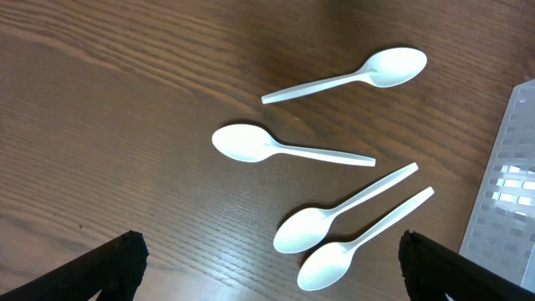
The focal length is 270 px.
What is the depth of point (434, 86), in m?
0.282
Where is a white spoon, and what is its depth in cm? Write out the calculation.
Location: (326, 267)
Edge pixels: (300, 286), (414, 195)
Size in the image = sqrt((414 - 300)**2 + (286 - 195)**2) = 146 px
True size ~ 15.1 cm
Distance from the camera = focal length * true size / size in the image = 270 * 15.1 / 146 = 27.9 cm
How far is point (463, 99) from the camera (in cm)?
28.2
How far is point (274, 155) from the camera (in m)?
0.286
